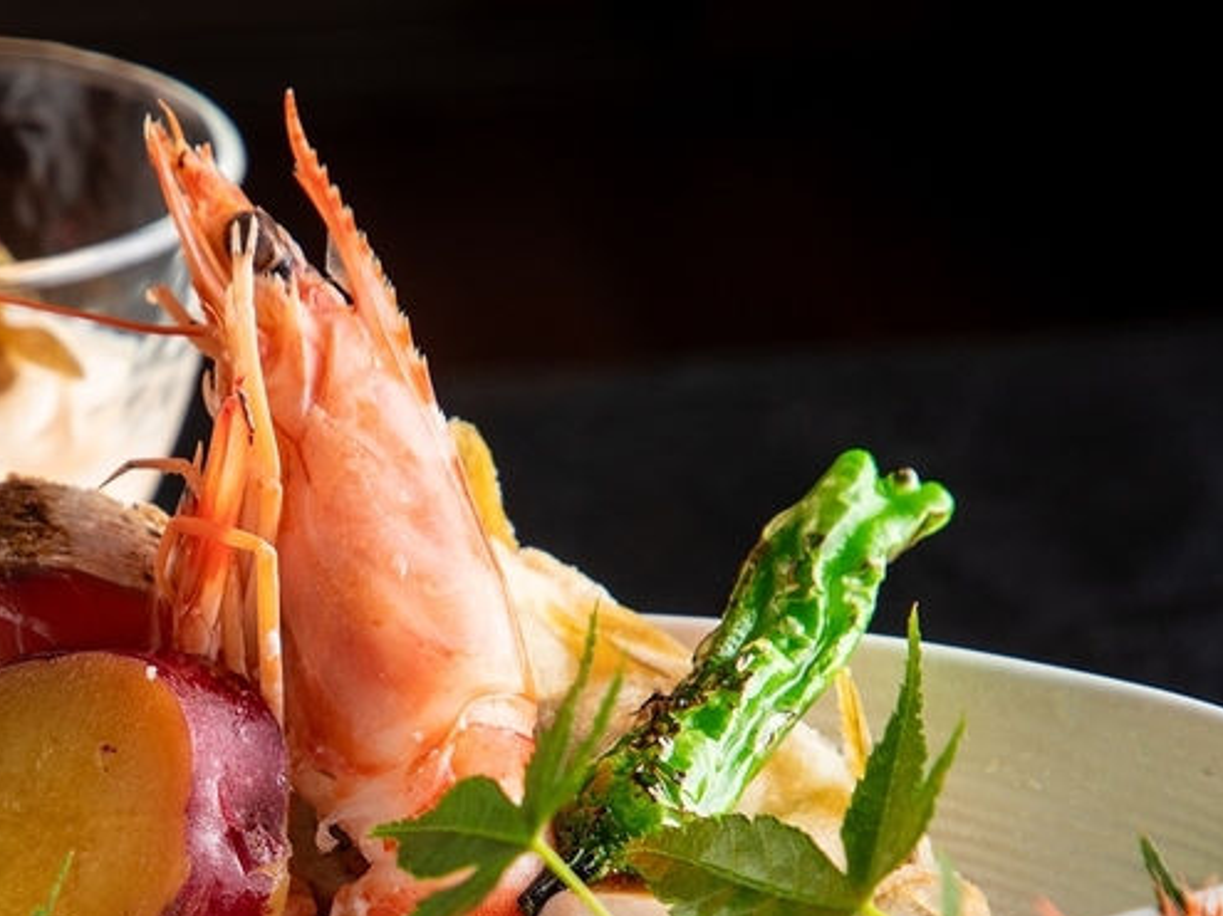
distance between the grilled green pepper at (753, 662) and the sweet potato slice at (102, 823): 2.4 in
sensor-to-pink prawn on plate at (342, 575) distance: 15.1 in
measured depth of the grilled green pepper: 14.7 in
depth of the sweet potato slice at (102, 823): 14.2 in
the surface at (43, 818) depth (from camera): 14.4 in
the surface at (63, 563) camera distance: 15.1 in
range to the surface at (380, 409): 15.3 in
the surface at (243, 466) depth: 14.9 in
